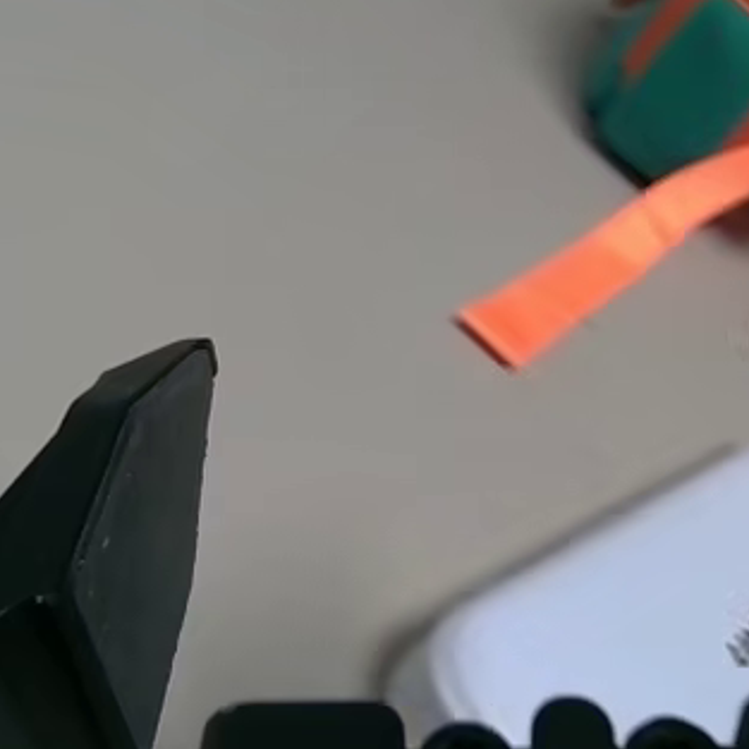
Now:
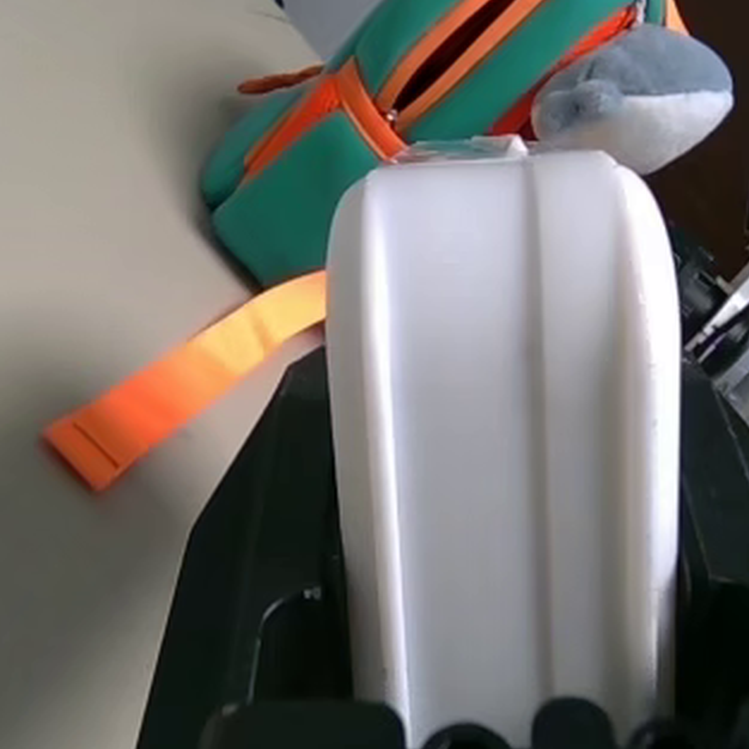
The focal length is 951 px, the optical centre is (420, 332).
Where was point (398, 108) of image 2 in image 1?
out of view
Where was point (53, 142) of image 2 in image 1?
[444, 72]
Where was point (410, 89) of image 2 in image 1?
out of view
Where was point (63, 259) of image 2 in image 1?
[463, 171]
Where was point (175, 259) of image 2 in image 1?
[565, 165]
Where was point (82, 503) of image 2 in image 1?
[500, 378]
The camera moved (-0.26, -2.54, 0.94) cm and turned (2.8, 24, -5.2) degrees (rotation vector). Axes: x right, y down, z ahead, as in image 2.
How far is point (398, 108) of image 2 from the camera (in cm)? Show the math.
Match in image 1: out of view, so can't triangulate
Estimated depth ≈ 43.6 cm
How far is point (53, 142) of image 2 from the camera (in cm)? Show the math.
Match in image 1: (444, 72)
Lens distortion: small
Corrected for the turn = (444, 72) rotated by (-2.8, -24, 5.2) degrees = (52, 89)
Disparity in y = 89 − 142 = -53 px
Pixels from centre = 89 − 332 = -243 px
Depth = (focal length × move down − pixels from centre × move ahead) / disparity = (951 × (-2.54) − (-243) × 0.94) / (-53) = (-2415.54 − (-228.42)) / (-53) = -2187.12 / (-53) = 41.3 cm
